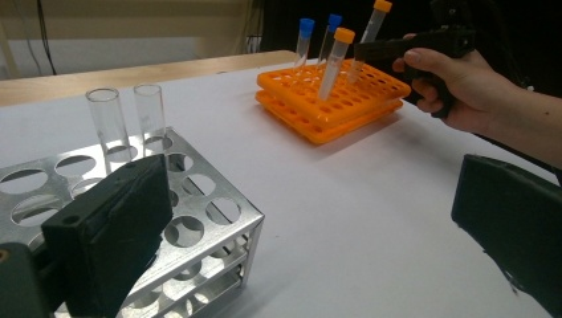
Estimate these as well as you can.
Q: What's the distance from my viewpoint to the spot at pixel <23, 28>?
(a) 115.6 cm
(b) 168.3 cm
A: a
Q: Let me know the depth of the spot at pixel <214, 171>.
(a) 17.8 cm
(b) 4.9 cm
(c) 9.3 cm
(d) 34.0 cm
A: a
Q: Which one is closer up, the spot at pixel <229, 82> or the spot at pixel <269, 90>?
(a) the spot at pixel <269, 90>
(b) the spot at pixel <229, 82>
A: a
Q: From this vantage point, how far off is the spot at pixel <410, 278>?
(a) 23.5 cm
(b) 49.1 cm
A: a
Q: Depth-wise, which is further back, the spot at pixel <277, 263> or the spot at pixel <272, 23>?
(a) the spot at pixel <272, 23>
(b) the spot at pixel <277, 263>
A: a
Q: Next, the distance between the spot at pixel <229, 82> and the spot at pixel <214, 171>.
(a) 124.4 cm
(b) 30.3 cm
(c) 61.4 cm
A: b
